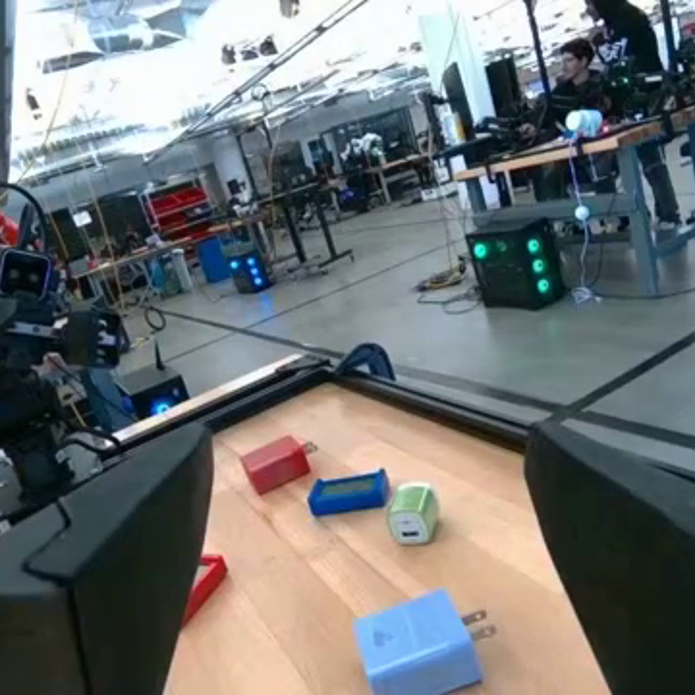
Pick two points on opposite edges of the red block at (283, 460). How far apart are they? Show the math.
True size ~ 5.5 cm
Opposite edges: (249, 476), (303, 451)
Size in the image = sqrt((303 - 249)**2 + (476 - 451)**2) = 60 px
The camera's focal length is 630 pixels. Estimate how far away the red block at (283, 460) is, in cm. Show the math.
Depth = focal length * true size / size in the image = 630 * 5.5 / 60 = 57.8 cm
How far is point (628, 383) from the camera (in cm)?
243.0
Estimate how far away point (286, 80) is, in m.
5.24
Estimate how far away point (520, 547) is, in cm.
39.8
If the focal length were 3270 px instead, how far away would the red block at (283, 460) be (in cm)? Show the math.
Depth = focal length * true size / size in the image = 3270 * 5.5 / 60 = 299.8 cm
